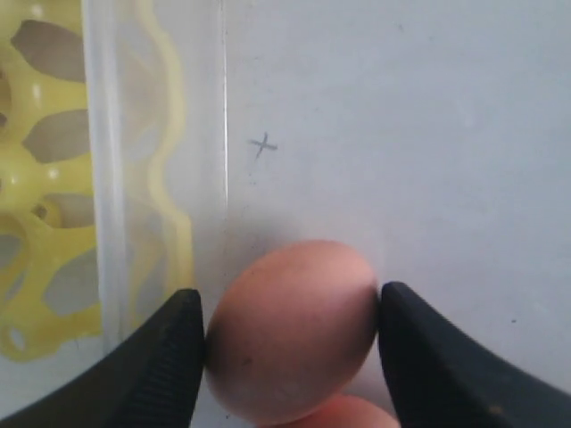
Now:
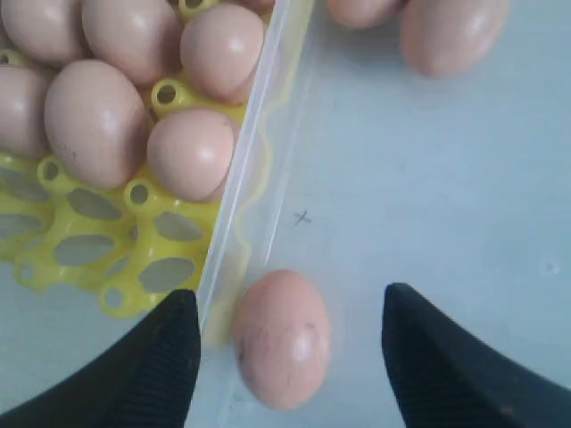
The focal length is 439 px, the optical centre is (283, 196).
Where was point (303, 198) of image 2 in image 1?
[257, 115]
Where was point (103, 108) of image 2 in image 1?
out of view
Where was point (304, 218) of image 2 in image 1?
[267, 144]
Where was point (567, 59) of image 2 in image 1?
out of view
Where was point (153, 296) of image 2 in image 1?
[73, 316]
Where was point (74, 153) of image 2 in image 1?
out of view
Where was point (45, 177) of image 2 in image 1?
out of view
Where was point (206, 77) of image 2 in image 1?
out of view
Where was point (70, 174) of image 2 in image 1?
out of view
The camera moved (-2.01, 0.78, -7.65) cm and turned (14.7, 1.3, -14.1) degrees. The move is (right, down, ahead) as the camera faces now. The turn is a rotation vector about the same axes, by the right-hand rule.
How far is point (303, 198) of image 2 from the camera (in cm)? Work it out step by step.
Match in image 1: (257, 115)
Lens distortion: small
With the camera's turn undone = (257, 115) rotated by (-14.7, -1.3, 14.1) degrees = (254, 222)
Parallax in x = 254 − 303 = -49 px
Pixels from centre = 254 − 283 = -29 px
Depth = (focal length × move right − pixels from centre × move ahead) / parallax = (439 × (-2.01) − (-29) × (-7.65)) / (-49) = (-882.39 − 221.85) / (-49) = -1104.24 / (-49) = 22.5 cm
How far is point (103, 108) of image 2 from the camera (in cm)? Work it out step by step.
Match in image 1: out of view, so can't triangulate
Depth by eye ≈ 17.9 cm
